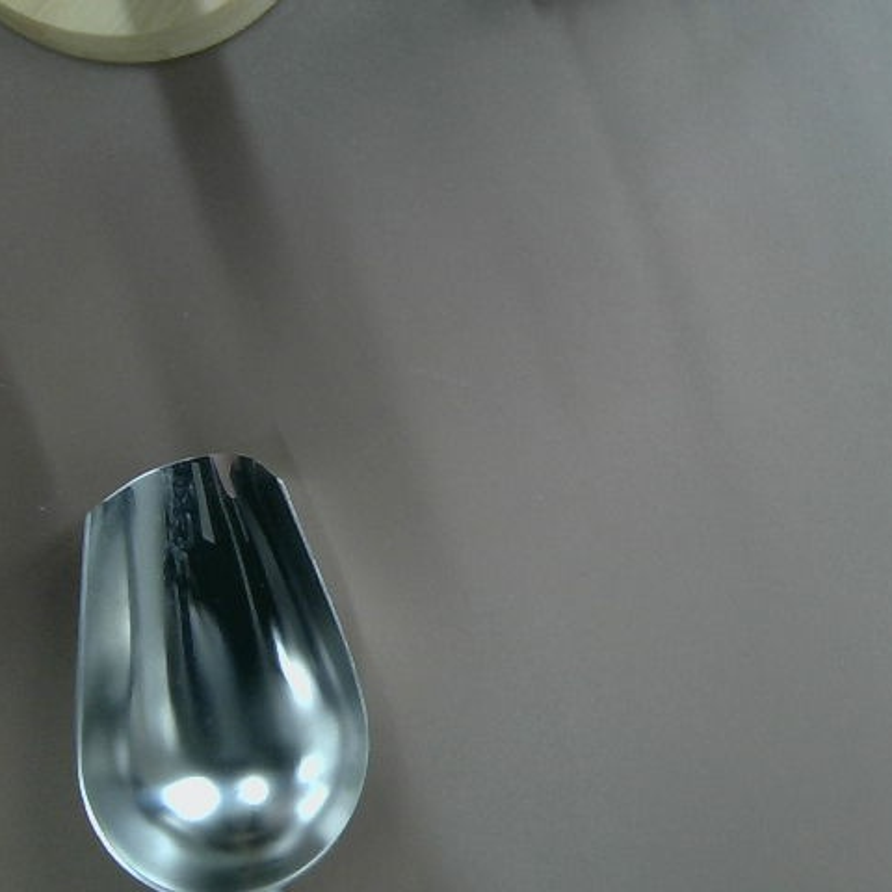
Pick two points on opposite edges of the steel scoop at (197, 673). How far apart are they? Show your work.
Real size ≈ 9.4 cm
Opposite edges: (78, 673), (354, 673)
Apparent size = 354 - 78 = 276 px
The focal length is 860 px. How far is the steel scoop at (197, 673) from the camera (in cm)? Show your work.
Depth = focal length * real size / apparent size = 860 * 9.4 / 276 = 29.3 cm
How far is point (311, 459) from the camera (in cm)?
32.6
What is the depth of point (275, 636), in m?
0.304
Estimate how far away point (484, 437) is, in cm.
32.9
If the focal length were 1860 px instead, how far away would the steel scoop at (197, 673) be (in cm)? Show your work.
Depth = focal length * real size / apparent size = 1860 * 9.4 / 276 = 63.3 cm
